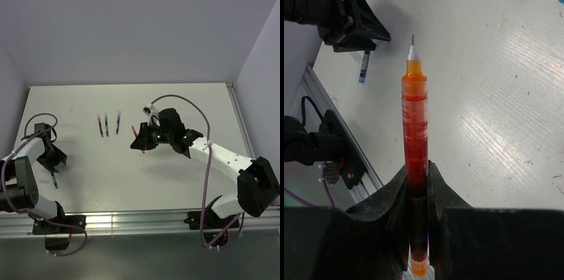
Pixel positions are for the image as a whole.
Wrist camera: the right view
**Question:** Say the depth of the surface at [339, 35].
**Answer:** 0.358 m.

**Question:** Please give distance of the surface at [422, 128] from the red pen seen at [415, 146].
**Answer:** 0.008 m.

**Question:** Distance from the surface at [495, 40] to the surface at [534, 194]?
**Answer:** 0.195 m.

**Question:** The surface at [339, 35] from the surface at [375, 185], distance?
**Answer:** 0.267 m.

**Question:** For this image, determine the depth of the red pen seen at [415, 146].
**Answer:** 0.090 m.

